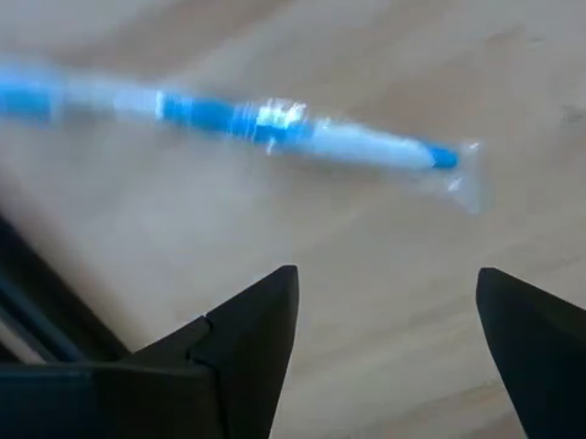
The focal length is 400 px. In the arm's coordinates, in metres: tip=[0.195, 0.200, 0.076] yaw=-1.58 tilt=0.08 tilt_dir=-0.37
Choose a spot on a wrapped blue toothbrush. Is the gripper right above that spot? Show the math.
Wrapped blue toothbrush: at (222, 121)
Where the gripper would land: (371, 221)
Error right in the image ≈ -0.060 m
Error up in the image ≈ 0.044 m
Image right, in the arm's axes = (cos(yaw), sin(yaw)) = (cos(-1.58), sin(-1.58)) = (-0.009, -1.000)
Image up, in the arm's axes = (-sin(yaw), cos(yaw)) = (1.000, -0.009)
Move = error right × image right + error up × image up = -0.060 × (-0.009, -1.000) + 0.044 × (1.000, -0.009) = (0.045, 0.060) m
New position = tip + move = (0.195, 0.200) + (0.045, 0.060) = (0.240, 0.260) m
Distance to move = √(0.045² + 0.060²) = 0.075 m
Lined up (within 0.02 m)? 0.075 ≥ 0.02, so no
